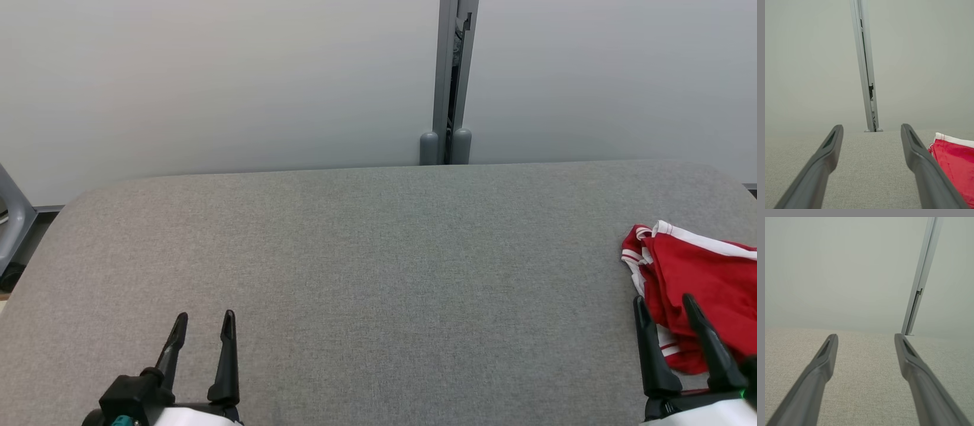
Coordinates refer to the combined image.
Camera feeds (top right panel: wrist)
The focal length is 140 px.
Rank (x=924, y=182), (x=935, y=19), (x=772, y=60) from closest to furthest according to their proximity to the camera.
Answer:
(x=924, y=182), (x=935, y=19), (x=772, y=60)

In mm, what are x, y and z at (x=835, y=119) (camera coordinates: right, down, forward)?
(-198, 89, 812)

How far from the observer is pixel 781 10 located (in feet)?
2.220

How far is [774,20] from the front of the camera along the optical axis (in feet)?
2.269

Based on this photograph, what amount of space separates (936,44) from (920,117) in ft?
1.169

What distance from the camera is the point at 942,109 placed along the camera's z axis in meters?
0.735

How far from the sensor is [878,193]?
250 millimetres

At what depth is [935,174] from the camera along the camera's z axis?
0.064 m

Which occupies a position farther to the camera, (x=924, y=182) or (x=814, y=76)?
(x=814, y=76)

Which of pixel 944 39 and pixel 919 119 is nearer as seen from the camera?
pixel 944 39

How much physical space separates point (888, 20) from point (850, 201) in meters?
0.695

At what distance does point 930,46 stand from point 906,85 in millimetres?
200

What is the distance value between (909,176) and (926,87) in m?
0.533

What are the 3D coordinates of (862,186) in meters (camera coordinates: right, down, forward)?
(-0.014, 0.162, 0.268)

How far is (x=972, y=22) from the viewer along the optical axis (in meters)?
0.613

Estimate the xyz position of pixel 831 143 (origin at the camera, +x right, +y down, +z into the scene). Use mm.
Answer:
(-24, 24, 87)

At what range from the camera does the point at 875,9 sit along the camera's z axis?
25.72 inches

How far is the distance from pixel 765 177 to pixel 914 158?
0.398 meters

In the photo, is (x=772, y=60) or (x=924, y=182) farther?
(x=772, y=60)

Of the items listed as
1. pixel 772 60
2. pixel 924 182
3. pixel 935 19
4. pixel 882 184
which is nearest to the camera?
pixel 924 182

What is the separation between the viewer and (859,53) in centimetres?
70.7

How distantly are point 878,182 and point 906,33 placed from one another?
63.0cm

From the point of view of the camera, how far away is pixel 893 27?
66.4 cm
